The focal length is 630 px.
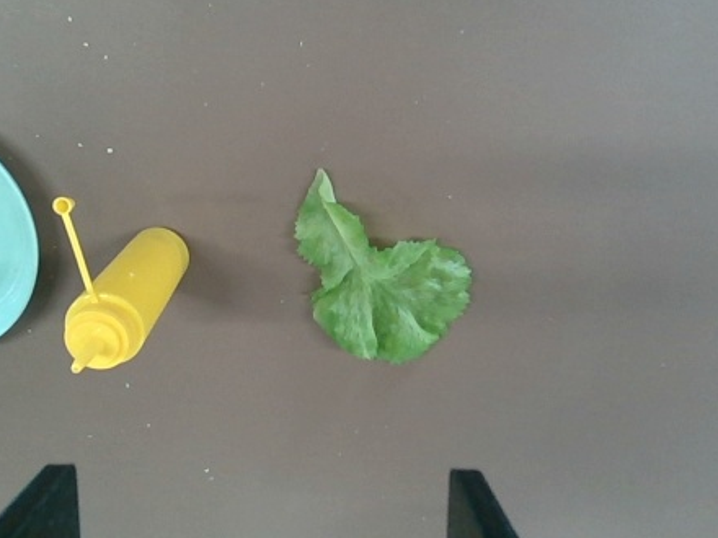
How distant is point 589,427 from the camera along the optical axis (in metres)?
0.568

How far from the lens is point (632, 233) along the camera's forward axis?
1.663 feet

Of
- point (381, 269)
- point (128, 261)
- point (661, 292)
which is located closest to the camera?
point (128, 261)

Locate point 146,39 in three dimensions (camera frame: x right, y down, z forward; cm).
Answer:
(-15.3, -16.4, 43.7)

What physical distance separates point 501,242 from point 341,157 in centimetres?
14.2

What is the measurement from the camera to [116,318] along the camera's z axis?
351 mm

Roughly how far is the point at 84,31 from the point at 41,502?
398 millimetres

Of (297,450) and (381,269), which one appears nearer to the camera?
(381,269)

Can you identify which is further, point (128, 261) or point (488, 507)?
point (128, 261)

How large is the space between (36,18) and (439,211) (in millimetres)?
327

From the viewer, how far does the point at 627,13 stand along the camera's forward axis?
0.450 metres

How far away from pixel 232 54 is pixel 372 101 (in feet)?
0.351

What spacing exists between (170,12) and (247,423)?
1.116ft

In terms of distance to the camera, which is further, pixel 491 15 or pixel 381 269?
pixel 381 269

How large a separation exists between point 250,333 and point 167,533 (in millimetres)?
229

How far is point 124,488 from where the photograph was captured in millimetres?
569

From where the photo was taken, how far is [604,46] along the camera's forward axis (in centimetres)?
45.7

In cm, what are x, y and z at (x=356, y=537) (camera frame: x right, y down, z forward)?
(-0.3, 25.2, 60.0)

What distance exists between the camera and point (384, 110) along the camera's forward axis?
0.464 metres

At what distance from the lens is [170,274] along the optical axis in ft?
1.425

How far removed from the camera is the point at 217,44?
44.1cm

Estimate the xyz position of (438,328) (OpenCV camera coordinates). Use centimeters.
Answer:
(6.3, 4.8, 52.0)

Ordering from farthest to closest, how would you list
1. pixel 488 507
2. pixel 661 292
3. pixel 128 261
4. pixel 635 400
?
pixel 635 400, pixel 661 292, pixel 128 261, pixel 488 507
